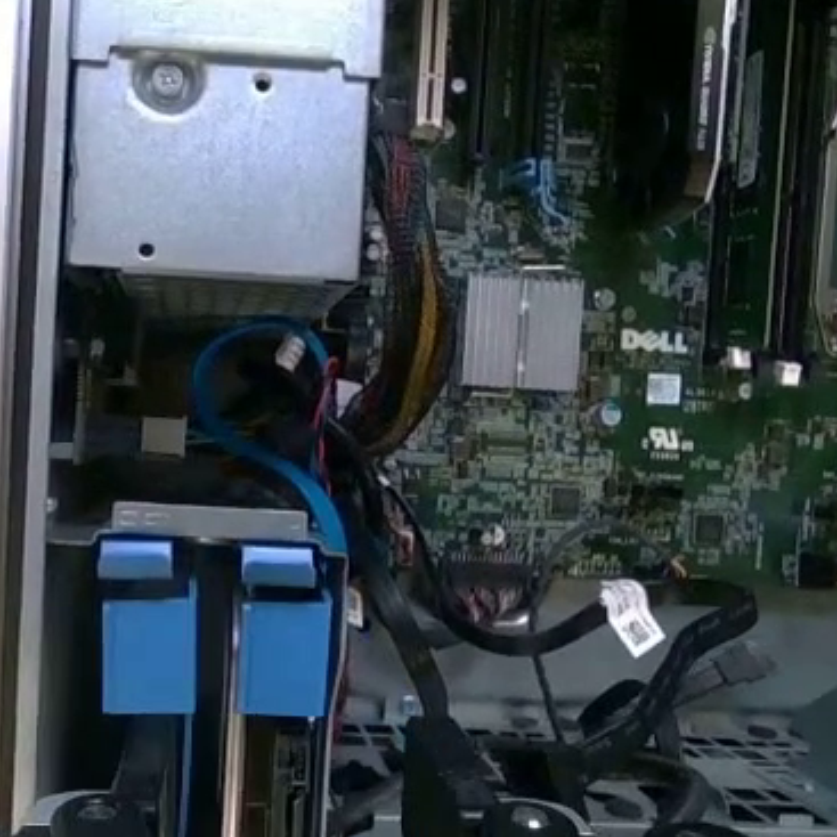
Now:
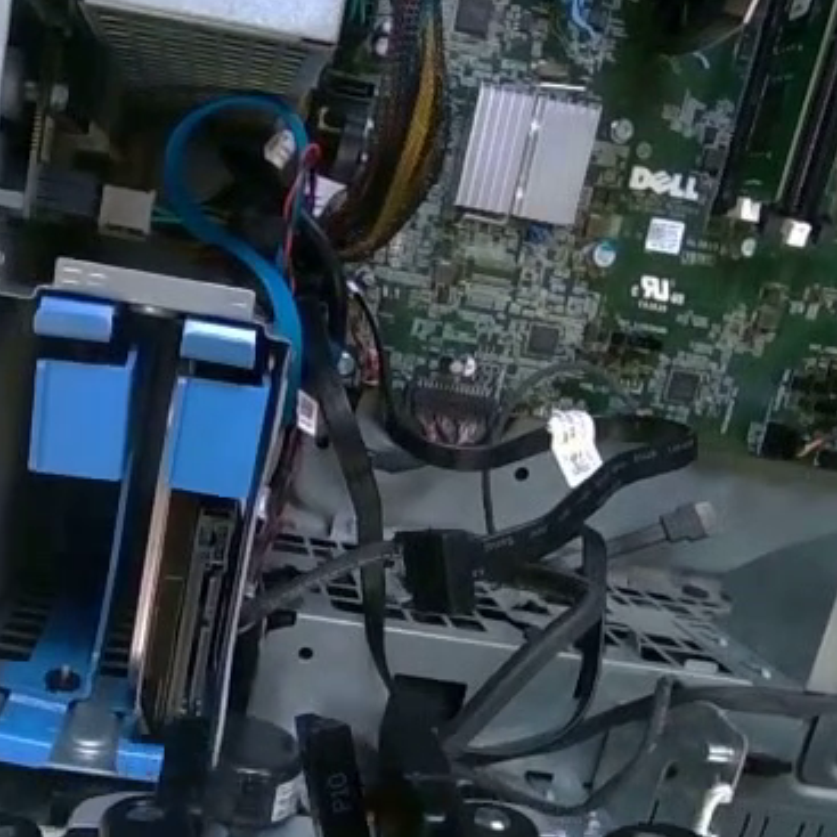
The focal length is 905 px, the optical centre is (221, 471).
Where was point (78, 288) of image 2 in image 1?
[136, 529]
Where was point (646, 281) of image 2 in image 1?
[654, 433]
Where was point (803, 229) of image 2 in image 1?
[794, 369]
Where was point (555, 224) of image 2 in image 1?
[558, 391]
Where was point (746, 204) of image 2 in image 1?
[736, 352]
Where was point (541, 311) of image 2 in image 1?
[559, 473]
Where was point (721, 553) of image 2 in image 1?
[783, 690]
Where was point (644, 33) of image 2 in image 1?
[609, 212]
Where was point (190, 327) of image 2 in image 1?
[248, 554]
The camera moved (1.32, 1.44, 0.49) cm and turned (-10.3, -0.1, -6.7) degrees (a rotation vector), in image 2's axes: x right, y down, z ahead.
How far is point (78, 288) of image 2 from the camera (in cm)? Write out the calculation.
In image 1: (136, 529)
Lens distortion: small
With the camera's turn undone = (136, 529) rotated by (10.3, 0.1, 6.7) degrees = (140, 356)
Parallax in y = 356 - 288 = 68 px
Pixels from centre = 356 - 471 = -115 px
Depth = (focal length * move down - pixels from centre * move ahead) / parallax = (905 * 1.44 - (-115) * 0.49) / 68 = (1303.2 - (-56.35)) / 68 = 1359.55 / 68 = 20.0 cm
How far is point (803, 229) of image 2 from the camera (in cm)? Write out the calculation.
In image 1: (794, 369)
Lens distortion: too large to triangulate
Depth ≈ 31.0 cm
